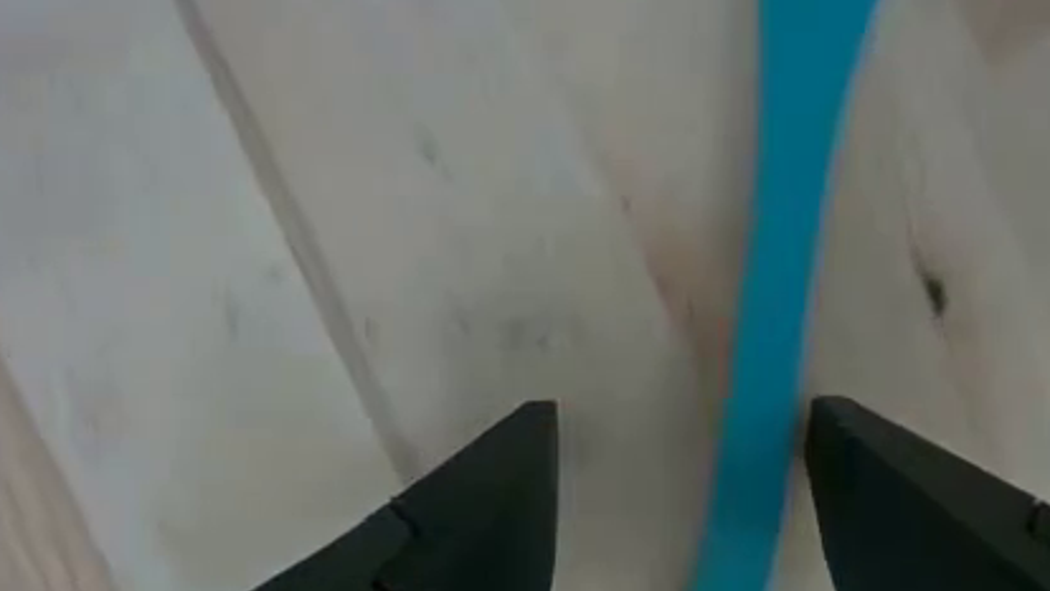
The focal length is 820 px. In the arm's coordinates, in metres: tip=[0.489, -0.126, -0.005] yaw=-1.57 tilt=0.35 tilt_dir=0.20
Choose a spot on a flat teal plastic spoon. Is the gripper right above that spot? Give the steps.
Flat teal plastic spoon: at (782, 275)
Where the gripper would land: (697, 434)
Offset right in the image ≈ 0.011 m
Offset up in the image ≈ 0.021 m
Image right, in the arm's axes = (cos(yaw), sin(yaw)) = (cos(-1.57), sin(-1.57)) = (0.001, -1.000)
Image up, in the arm's axes = (-sin(yaw), cos(yaw)) = (1.000, 0.001)
Move = offset right × image right + offset up × image up = 0.011 × (0.001, -1.000) + 0.021 × (1.000, 0.001) = (0.021, -0.011) m
New position = tip + move = (0.489, -0.126) + (0.021, -0.011) = (0.510, -0.137) m
Length of the move = √(0.021² + (-0.011)²) = 0.024 m
Lined up (within 0.02 m)? 0.024 ≥ 0.02, so no
